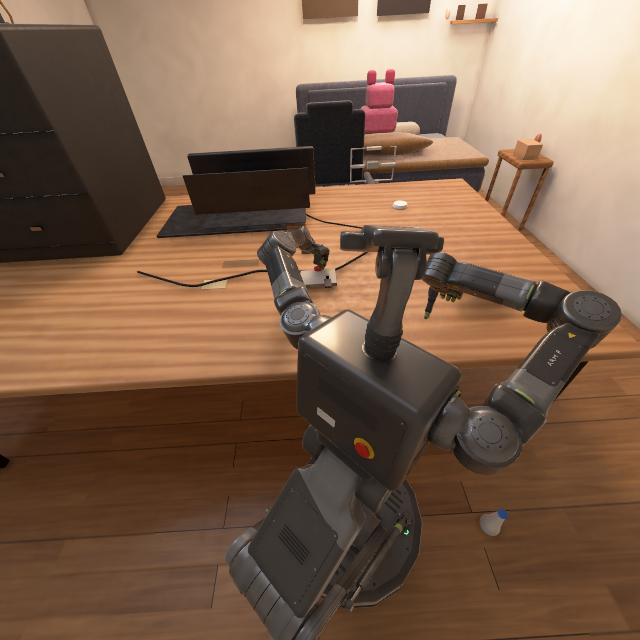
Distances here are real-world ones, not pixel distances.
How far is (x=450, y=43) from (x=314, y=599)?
511.1cm

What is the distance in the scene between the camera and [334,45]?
3.61m

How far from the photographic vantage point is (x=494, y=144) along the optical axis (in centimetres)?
364.2

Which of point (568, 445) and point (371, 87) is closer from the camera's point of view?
point (568, 445)

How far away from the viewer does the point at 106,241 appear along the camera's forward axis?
1587mm

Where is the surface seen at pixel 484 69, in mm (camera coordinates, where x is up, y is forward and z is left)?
(3025, 3750, -1986)

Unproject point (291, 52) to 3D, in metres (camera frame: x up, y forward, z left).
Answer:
(3.134, 3.638, 0.334)

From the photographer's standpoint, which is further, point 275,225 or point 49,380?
point 275,225

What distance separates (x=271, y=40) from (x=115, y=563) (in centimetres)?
479.9

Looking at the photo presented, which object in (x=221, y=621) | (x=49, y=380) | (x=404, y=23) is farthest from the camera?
(x=404, y=23)

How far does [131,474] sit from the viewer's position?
1.56 m

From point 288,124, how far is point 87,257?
346.0cm

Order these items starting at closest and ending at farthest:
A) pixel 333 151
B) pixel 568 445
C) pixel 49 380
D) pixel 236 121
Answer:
pixel 49 380 < pixel 568 445 < pixel 333 151 < pixel 236 121

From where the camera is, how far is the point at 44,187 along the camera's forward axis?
1396 mm

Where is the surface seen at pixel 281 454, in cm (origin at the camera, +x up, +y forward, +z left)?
(-69.3, 160.1, 19.8)

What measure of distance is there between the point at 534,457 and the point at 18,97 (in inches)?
106.17

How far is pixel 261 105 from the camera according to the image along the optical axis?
3977 mm

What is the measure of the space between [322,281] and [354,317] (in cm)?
71.6

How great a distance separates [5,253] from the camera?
1.61 m

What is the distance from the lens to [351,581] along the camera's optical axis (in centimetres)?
85.1

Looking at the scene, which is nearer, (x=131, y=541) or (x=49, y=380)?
(x=49, y=380)

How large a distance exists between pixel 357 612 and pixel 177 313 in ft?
4.41

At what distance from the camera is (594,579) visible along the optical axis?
1196 mm
